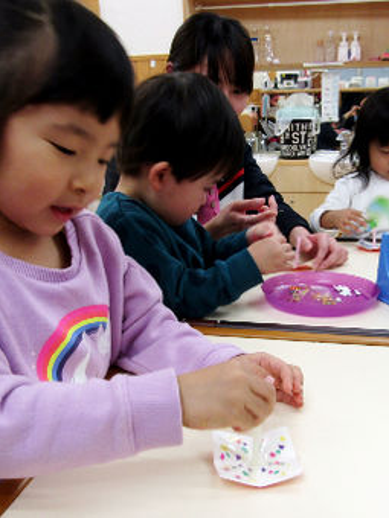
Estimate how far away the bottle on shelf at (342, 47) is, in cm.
307.0
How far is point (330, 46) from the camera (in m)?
3.094
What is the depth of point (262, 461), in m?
0.494
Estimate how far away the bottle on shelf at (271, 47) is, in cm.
315.2
